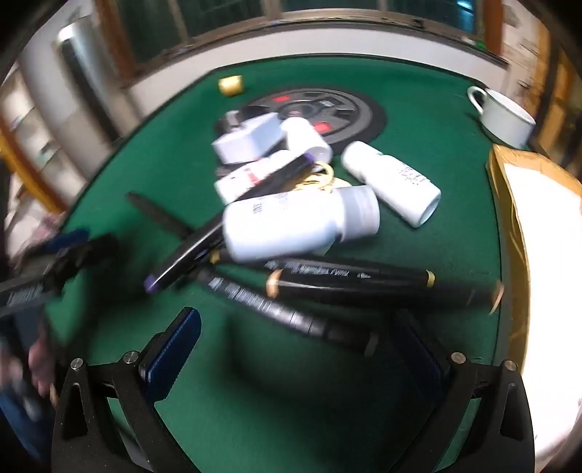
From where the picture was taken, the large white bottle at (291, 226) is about 4.5 in away.
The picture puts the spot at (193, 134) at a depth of 10.2 in.
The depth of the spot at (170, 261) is 5.0 in.
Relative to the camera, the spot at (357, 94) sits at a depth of 10.3 in.
